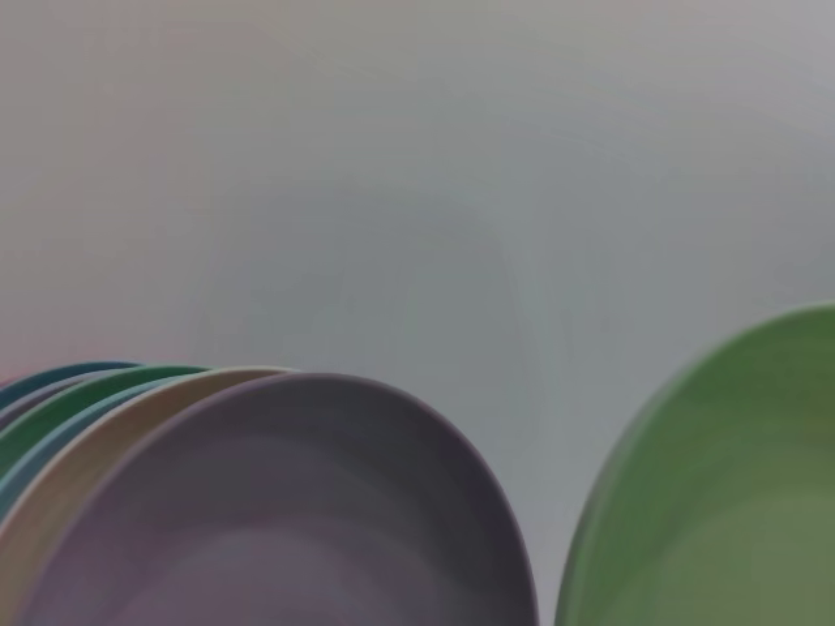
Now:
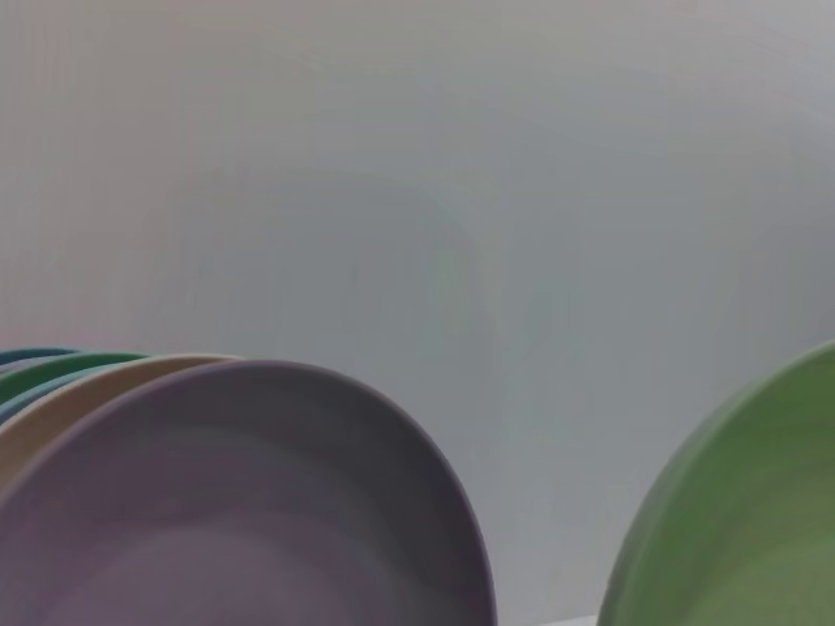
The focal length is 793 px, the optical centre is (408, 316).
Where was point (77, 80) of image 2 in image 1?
[137, 109]
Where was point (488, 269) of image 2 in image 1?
[525, 283]
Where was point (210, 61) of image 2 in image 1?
[260, 89]
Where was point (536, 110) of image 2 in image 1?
[572, 128]
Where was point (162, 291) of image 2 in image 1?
[215, 307]
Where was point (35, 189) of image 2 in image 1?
[99, 212]
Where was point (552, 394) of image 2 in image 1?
[589, 406]
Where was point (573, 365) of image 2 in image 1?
[610, 378]
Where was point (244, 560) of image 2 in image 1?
[299, 559]
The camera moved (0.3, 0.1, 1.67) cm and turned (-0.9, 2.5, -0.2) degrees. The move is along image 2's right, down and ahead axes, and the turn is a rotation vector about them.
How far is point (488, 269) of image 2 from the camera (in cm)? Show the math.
Same point in image 1: (525, 283)
Lens distortion: small
Corrected for the turn = (525, 283) rotated by (0.9, -2.5, 0.2) degrees = (490, 271)
Parallax in x = 490 - 488 = 2 px, too small to triangulate
Depth by eye ≈ 50.9 cm
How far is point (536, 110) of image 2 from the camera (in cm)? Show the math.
Same point in image 1: (572, 128)
Lens distortion: small
Corrected for the turn = (572, 128) rotated by (0.9, -2.5, 0.2) degrees = (537, 117)
Parallax in y = 117 - 110 = 7 px, too small to triangulate
Depth by eye ≈ 52.3 cm
